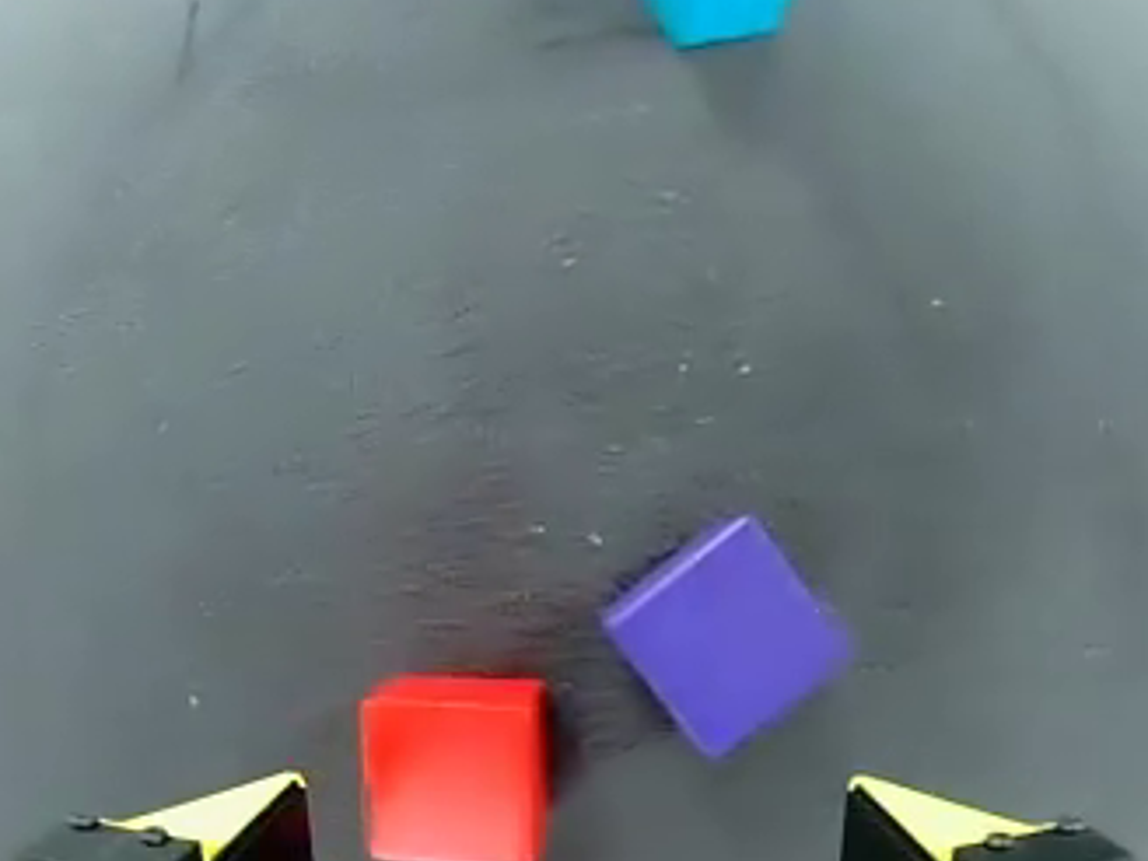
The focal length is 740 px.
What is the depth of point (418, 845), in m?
0.12
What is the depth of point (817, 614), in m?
0.12
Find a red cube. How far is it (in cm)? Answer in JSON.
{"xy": [453, 768], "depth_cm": 12.1}
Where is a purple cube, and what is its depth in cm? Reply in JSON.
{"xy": [729, 635], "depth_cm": 11.9}
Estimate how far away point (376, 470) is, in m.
0.15
